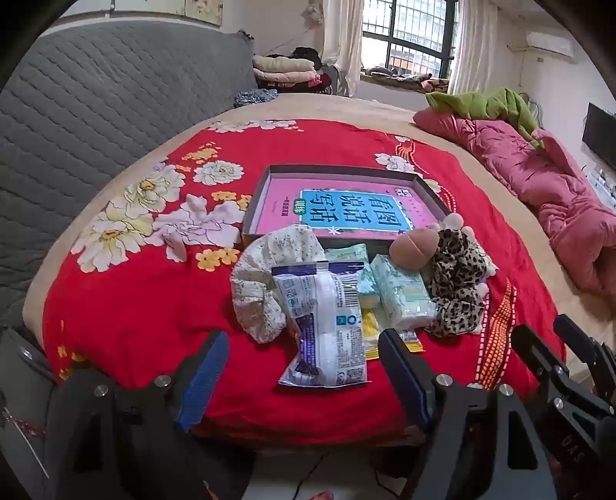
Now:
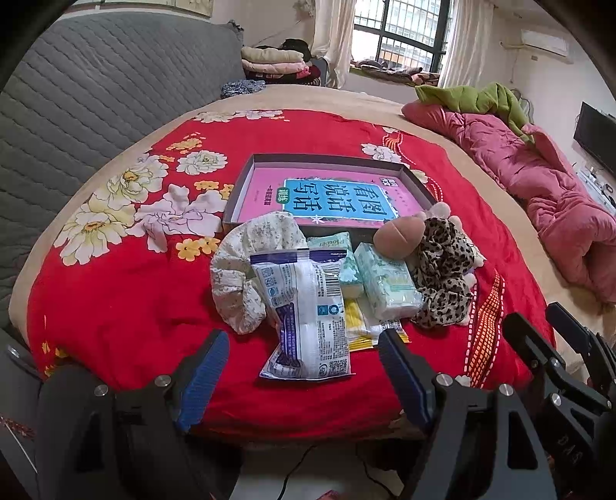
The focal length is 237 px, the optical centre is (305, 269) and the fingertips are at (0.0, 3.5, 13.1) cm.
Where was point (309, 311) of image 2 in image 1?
[328, 321]
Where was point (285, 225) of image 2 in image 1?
[304, 237]
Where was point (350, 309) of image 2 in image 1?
[367, 319]
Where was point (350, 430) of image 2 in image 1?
[364, 436]
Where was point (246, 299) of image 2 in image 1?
[267, 310]
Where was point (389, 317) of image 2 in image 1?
[404, 327]
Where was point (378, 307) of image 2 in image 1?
[394, 317]
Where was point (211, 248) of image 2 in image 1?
[231, 259]
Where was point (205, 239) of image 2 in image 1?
[224, 249]
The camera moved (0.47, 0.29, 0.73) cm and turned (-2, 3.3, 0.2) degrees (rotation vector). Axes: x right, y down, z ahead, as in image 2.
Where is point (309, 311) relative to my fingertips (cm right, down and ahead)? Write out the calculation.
Same point in image 1: (328, 321)
Lens distortion: small
Without the rotation = (328, 321) rotated by (2, -3.3, -0.2) degrees = (314, 312)
Shift in x = 314 − 309 = 5 px, too small to triangulate
Depth by eye ≈ 17.5 cm
Right of the camera = (x − centre x) × depth ÷ focal length = (309 − 305) × 17.5 ÷ 237 = 0.3 cm
Down from the camera = (y − centre y) × depth ÷ focal length = (311 − 269) × 17.5 ÷ 237 = 3.1 cm
From the fingertips = (right, down, depth) − fingertips = (0.3, 3.1, 17.5) − (0.0, 3.5, 13.1) = (0.3, -0.4, 4.4) cm
Between the fingers? no
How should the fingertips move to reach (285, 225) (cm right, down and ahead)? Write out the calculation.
Same point in image 1: (304, 237)
Lens distortion: small
Without the rotation = (304, 237) rotated by (2, -3.3, -0.2) degrees = (290, 228)
Shift in x = 290 − 285 = 5 px, too small to triangulate
Depth by eye ≈ 20.0 cm
Right of the camera = (x − centre x) × depth ÷ focal length = (285 − 305) × 20.0 ÷ 237 = -1.7 cm
Down from the camera = (y − centre y) × depth ÷ focal length = (225 − 269) × 20.0 ÷ 237 = -3.7 cm
From the fingertips = (right, down, depth) − fingertips = (-1.7, -3.7, 20.0) − (0.0, 3.5, 13.1) = (-1.7, -7.2, 6.9) cm
Between the fingers? no
